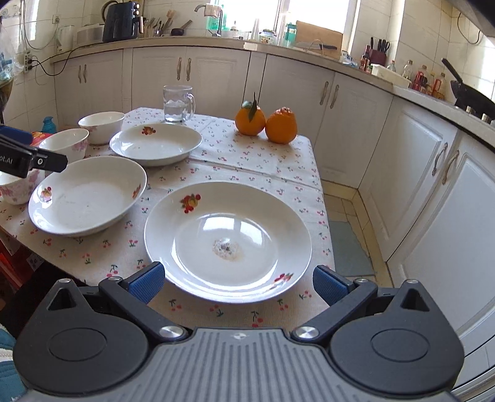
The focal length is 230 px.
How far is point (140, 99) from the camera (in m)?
1.272
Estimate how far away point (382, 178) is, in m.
1.072
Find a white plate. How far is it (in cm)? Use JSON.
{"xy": [229, 243], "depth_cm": 26.3}
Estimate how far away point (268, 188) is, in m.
0.382
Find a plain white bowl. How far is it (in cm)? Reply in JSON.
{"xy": [107, 126], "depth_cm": 39.2}
